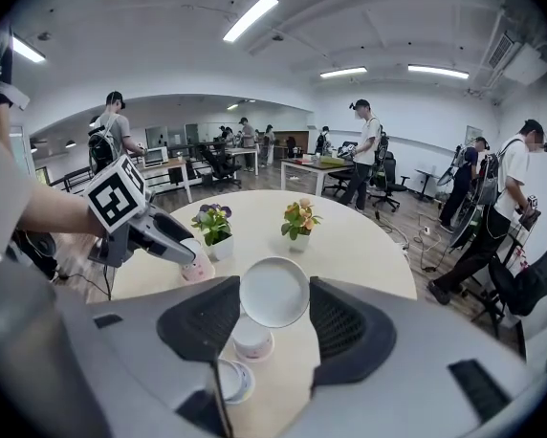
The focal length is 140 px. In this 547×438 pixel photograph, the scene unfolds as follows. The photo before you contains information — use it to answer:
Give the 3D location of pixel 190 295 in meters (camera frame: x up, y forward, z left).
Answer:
(-0.044, 0.071, 0.046)

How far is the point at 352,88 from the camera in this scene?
3215 millimetres

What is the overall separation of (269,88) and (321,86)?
2.284 meters

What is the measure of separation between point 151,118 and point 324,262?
18.072 ft

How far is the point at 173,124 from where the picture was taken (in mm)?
3491

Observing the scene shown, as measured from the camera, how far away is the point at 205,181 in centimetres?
324.6

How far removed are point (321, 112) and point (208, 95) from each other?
3.914 m

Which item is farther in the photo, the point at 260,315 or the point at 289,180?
the point at 289,180

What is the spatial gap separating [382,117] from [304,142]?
298.0cm

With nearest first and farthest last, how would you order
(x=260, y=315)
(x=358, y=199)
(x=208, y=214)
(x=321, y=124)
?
1. (x=260, y=315)
2. (x=208, y=214)
3. (x=358, y=199)
4. (x=321, y=124)

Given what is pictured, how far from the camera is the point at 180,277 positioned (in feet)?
1.105

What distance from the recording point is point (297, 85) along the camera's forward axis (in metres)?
3.586

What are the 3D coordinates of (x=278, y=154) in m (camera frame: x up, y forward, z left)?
(2.556, 5.398, -0.208)

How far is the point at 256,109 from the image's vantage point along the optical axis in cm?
475.4

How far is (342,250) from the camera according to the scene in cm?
44.6

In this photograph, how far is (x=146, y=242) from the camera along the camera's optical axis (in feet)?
0.555

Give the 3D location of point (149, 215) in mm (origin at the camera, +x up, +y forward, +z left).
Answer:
(2, 204, 211)

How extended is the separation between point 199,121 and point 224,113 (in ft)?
3.151

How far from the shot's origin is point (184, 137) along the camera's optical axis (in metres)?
3.843

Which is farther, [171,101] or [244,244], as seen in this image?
[171,101]

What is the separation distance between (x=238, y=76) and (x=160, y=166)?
2950 mm

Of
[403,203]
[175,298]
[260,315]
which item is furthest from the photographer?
[403,203]

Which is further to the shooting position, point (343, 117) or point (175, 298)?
point (343, 117)
